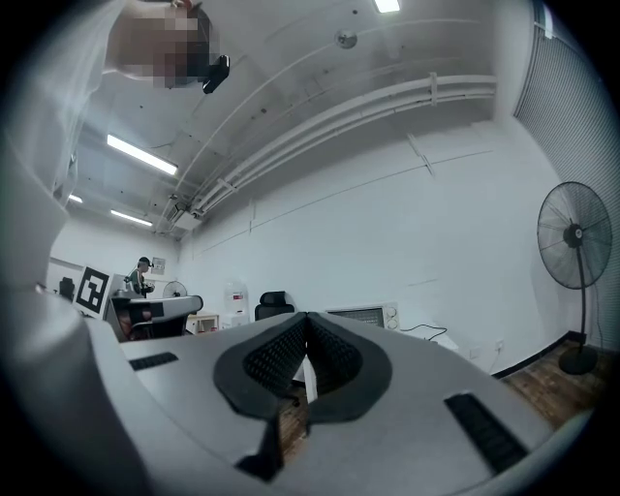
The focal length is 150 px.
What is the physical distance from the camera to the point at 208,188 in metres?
2.60

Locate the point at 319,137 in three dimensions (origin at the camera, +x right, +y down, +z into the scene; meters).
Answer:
(0.101, -1.252, 1.456)

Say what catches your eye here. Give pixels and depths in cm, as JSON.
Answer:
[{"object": "oven", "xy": [373, 315], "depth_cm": 71.2}]

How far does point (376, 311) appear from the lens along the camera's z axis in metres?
0.70

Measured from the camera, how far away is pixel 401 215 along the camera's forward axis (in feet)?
3.95

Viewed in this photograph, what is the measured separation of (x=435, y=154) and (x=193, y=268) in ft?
17.14

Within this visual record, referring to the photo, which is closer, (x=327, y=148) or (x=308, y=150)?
(x=327, y=148)

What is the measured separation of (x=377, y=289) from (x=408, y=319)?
0.36 metres

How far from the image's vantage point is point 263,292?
1827 millimetres

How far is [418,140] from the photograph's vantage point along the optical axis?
4.021 ft

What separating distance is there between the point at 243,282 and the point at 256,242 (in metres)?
0.63

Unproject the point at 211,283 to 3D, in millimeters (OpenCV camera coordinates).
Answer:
(-1994, 763, 2580)

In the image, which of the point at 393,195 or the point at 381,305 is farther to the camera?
the point at 393,195

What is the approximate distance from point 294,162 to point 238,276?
79.82 inches

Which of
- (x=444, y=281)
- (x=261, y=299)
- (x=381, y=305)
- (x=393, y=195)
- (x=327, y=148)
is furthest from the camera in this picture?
(x=327, y=148)

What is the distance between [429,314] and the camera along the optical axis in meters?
0.90

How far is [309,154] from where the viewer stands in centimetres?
202.9

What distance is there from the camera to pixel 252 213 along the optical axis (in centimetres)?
234.1
